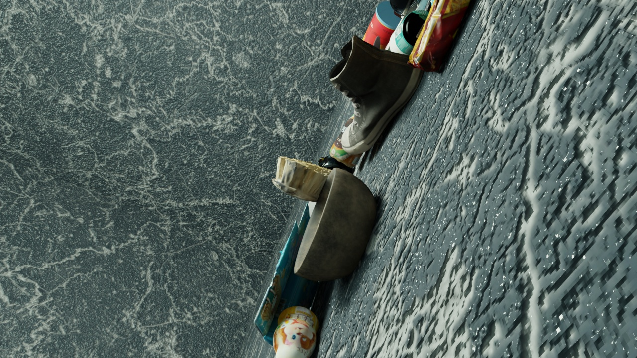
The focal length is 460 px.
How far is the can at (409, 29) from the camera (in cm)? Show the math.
Edge pixels: (418, 10), (399, 53)
Actual span ~ 7.3 cm
Span in pixels = sqrt((418 - 399)**2 + (53 - 10)**2) = 47 px
Distance = focal length * actual span / span in pixels = 460 * 7.3 / 47 = 71.4 cm
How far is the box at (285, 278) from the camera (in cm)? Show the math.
Edge pixels: (308, 208), (261, 335)
Actual span ~ 22.7 cm
Span in pixels = sqrt((308 - 261)**2 + (335 - 208)**2) = 135 px
Distance = focal length * actual span / span in pixels = 460 * 22.7 / 135 = 77.3 cm
